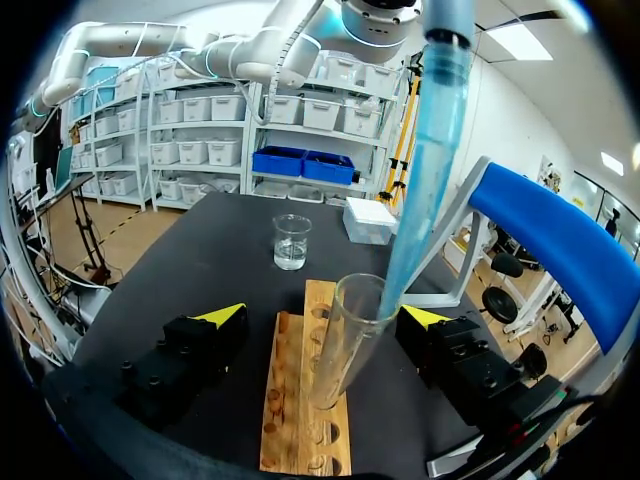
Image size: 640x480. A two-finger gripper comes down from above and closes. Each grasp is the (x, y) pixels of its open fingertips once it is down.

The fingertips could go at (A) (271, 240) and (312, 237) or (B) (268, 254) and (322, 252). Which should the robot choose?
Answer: A

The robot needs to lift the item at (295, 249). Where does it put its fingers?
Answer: [[265, 235], [315, 240]]

